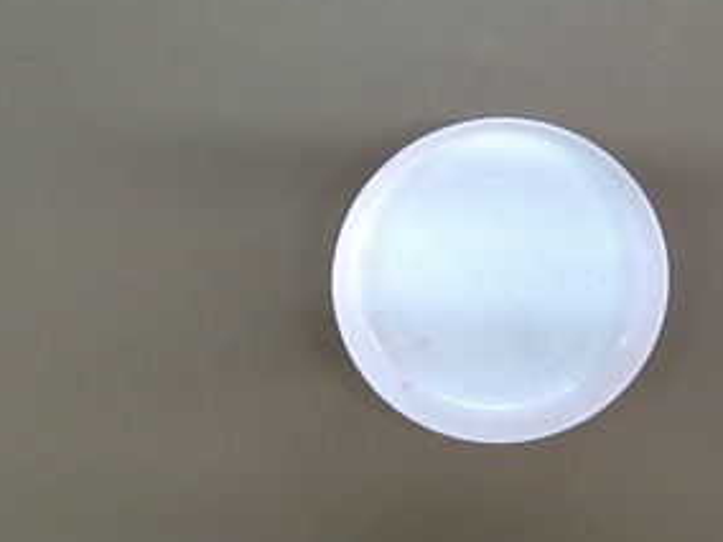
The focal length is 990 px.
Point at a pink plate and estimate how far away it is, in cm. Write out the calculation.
Location: (500, 276)
Edge pixels: (383, 398), (619, 163)
Apparent span = sqrt((619 - 383)^2 + (398 - 163)^2) = 333 px
True span ≈ 18.5 cm
Distance from the camera = focal length * true span / apparent span = 990 * 18.5 / 333 = 55.0 cm
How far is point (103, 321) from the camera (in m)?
0.555
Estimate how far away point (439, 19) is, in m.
0.529
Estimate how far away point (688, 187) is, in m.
0.550
